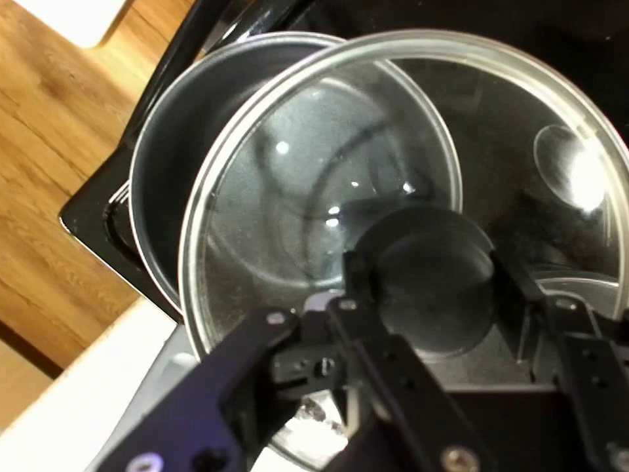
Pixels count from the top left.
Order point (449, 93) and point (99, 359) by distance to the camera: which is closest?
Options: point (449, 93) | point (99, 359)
point (449, 93)
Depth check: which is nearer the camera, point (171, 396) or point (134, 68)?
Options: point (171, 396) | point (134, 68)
point (171, 396)
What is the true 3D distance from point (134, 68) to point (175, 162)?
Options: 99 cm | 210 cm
99 cm
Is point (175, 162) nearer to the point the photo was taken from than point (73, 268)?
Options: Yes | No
Yes
